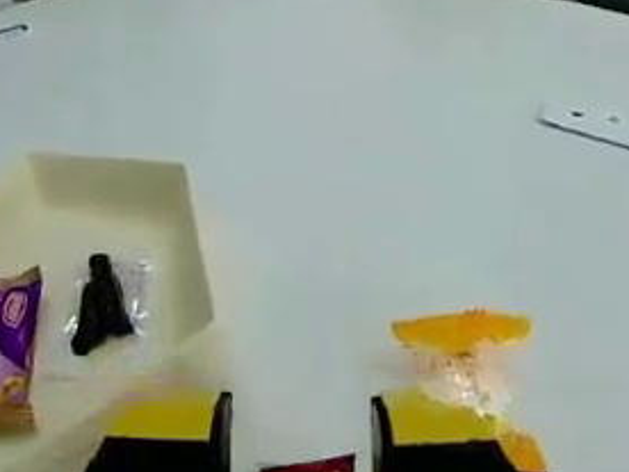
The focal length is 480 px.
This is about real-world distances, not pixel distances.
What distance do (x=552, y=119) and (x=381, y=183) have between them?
6.48 inches

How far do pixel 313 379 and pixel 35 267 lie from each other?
137 mm

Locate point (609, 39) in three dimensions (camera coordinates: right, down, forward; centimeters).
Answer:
(40.9, -25.6, 52.9)

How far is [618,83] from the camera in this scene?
39.9 centimetres

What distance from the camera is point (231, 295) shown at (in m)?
0.21

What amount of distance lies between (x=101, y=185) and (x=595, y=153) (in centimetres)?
31.9

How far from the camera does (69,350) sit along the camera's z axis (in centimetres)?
17.6

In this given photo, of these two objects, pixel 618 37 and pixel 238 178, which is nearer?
pixel 238 178

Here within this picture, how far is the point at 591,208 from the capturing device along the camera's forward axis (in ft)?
0.80

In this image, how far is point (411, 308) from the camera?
19.9cm

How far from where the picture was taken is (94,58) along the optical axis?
54.3cm

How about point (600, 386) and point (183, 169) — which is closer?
point (600, 386)

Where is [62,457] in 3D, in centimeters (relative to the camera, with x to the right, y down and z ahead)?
(-7.9, 7.3, 12.7)

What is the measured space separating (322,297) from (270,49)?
37.9 centimetres

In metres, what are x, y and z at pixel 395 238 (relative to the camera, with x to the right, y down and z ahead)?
(0.040, 0.001, 0.235)

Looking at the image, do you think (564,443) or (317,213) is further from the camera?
(317,213)

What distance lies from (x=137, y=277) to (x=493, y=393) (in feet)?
0.51

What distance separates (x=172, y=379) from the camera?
14.5cm

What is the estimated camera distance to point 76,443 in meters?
0.13

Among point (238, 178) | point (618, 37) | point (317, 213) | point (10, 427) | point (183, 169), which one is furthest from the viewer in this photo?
point (618, 37)

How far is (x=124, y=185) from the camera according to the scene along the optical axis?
0.798 feet

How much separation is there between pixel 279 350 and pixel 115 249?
0.330ft

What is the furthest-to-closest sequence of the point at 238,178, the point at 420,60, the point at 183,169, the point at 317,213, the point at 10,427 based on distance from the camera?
1. the point at 420,60
2. the point at 238,178
3. the point at 317,213
4. the point at 183,169
5. the point at 10,427
